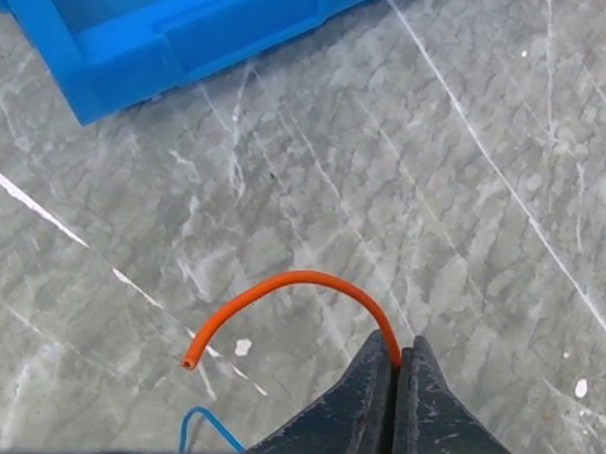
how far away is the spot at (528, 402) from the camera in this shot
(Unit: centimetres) About 25.6cm.
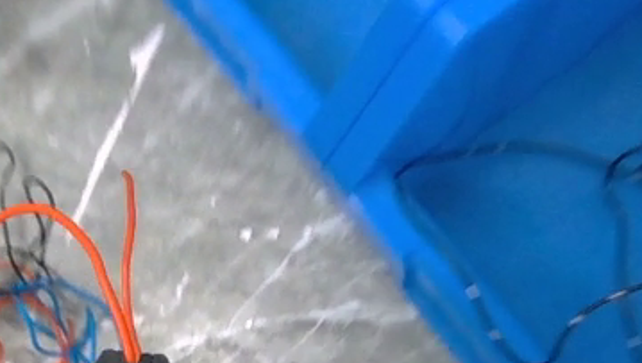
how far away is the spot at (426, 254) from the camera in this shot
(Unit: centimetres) About 24.8cm.
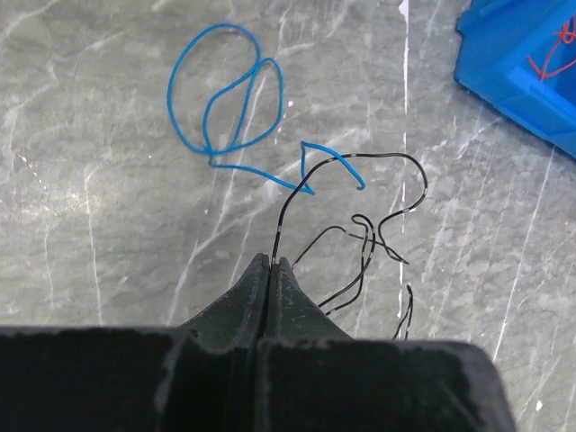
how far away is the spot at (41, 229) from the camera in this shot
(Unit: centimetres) About 21.0cm.
